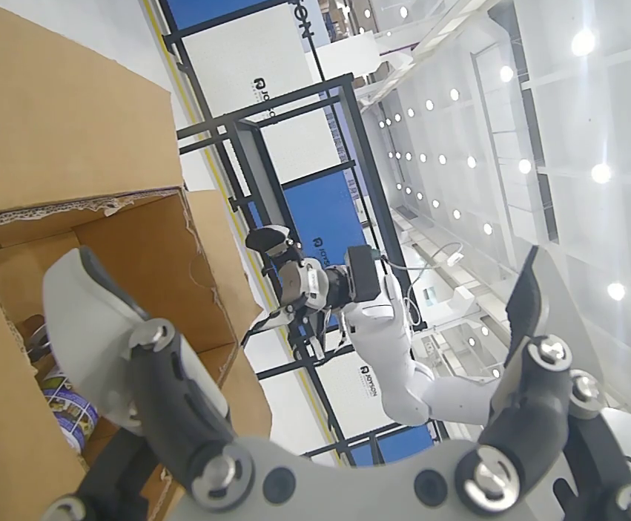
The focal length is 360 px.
<question>Say which is more distant from the camera: the surface at x=166, y=281 or the surface at x=469, y=349.</question>
<answer>The surface at x=469, y=349</answer>
<question>Please identify which of the surface at x=112, y=188 and the surface at x=79, y=469 is nearest the camera.</question>
<answer>The surface at x=79, y=469</answer>
<question>Which lies at the greater depth: the surface at x=549, y=110 or the surface at x=140, y=446?</question>
<answer>The surface at x=549, y=110</answer>
<question>Camera distance of the surface at x=515, y=453?</question>
<answer>Roughly 63 millimeters</answer>
<question>Can you estimate how far the surface at x=469, y=349 is from the surface at x=140, y=446?</question>
<answer>Roughly 7080 millimeters</answer>
